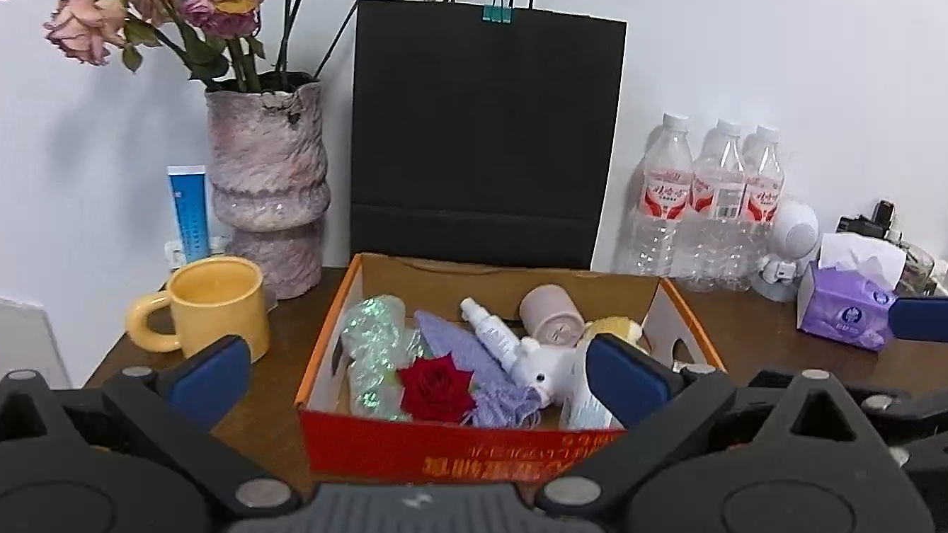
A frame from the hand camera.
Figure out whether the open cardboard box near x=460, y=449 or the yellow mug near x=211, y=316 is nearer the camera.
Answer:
open cardboard box
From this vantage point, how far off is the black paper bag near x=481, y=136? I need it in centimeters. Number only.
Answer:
50.3
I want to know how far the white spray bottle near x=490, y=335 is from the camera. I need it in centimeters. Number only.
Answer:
49.3
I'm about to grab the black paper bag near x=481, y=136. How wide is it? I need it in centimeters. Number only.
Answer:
25.5
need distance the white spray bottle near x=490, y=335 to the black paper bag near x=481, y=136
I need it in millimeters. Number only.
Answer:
190
